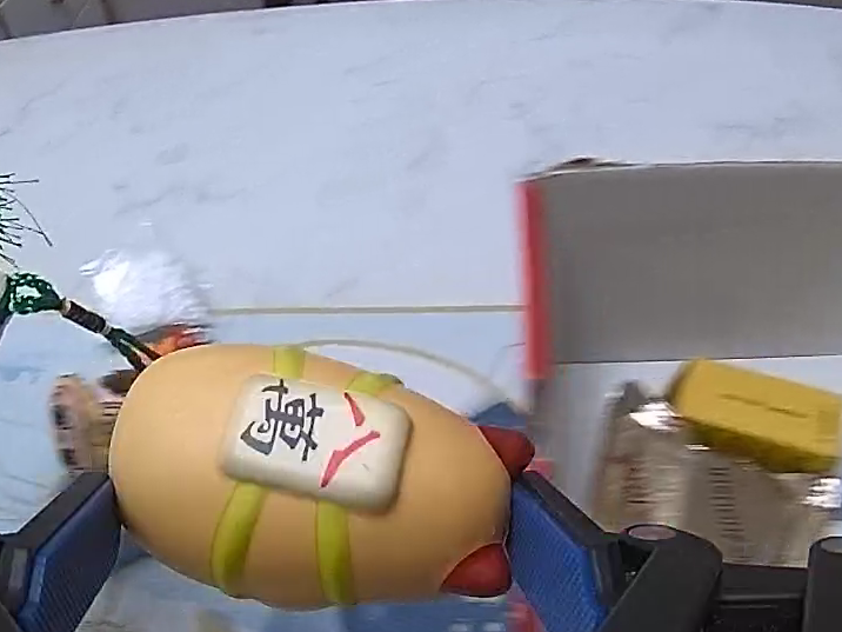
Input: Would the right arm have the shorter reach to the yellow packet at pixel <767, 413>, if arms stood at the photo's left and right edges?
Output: yes
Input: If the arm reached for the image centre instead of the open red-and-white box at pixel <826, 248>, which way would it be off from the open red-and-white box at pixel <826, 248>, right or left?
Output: left
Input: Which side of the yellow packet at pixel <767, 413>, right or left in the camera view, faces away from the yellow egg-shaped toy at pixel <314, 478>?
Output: right
